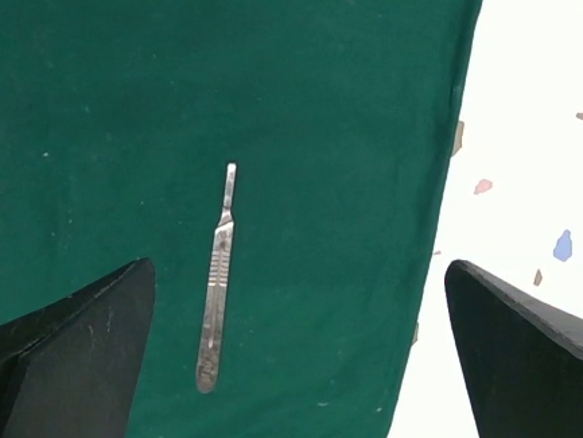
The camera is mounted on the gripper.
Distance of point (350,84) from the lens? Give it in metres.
0.24m.
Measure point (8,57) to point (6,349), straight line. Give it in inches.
7in.
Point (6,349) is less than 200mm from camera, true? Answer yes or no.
Yes.
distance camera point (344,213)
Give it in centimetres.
27cm.
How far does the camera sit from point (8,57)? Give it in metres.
0.21m.
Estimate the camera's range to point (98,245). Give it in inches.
10in.
